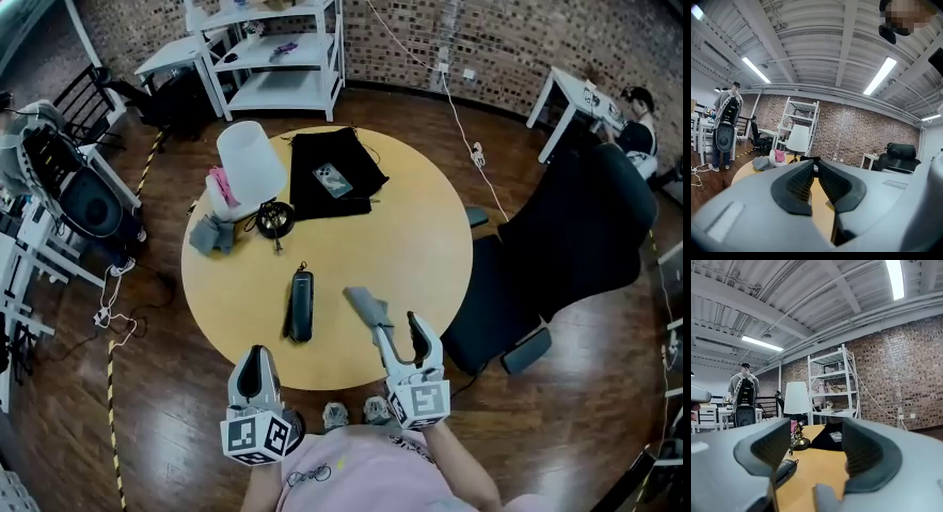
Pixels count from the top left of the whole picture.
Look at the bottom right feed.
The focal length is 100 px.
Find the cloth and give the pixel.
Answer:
(825, 499)

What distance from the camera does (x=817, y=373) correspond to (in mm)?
3120

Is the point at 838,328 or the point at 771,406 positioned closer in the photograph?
the point at 838,328

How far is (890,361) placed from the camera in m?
1.88

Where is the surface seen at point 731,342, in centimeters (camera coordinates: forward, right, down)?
(254.8, -289.4, -133.3)

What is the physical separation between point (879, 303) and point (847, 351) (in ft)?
4.85

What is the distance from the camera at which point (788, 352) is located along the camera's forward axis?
3.51m

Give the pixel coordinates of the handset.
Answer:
[783, 469]

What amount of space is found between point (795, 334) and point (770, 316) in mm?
897

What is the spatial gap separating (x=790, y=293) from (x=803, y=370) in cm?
240.5

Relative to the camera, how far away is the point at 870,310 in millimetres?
1923

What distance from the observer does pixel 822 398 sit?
2.95m

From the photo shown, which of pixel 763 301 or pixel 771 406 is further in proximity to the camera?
pixel 771 406

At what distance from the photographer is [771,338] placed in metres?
3.05

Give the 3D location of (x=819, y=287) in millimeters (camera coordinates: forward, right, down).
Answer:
(1371, 50, -1862)

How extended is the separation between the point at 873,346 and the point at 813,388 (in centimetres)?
205.1

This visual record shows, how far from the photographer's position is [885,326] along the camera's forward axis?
185.5 cm

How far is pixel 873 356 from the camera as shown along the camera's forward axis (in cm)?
210.5

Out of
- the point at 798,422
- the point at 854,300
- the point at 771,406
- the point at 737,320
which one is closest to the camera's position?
the point at 798,422
